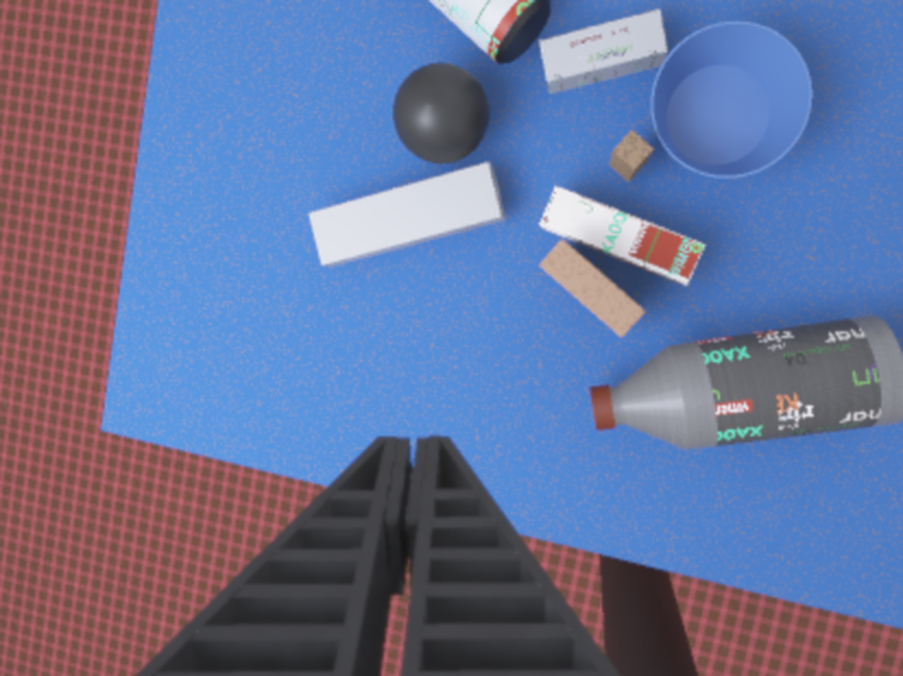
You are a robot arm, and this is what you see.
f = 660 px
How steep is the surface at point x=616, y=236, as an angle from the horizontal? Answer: 0°.
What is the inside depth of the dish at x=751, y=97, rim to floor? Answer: 4.0 cm.
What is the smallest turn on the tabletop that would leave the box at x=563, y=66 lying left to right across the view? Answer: 12°.
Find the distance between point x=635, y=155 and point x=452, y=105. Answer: 11.9 cm.
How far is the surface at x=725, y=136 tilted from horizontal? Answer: 0°.
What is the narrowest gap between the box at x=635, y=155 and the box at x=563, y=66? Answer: 4.8 cm.
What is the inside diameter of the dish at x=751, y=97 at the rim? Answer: 9.3 cm.
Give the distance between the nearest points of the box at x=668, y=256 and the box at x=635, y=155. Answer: 2.5 cm.
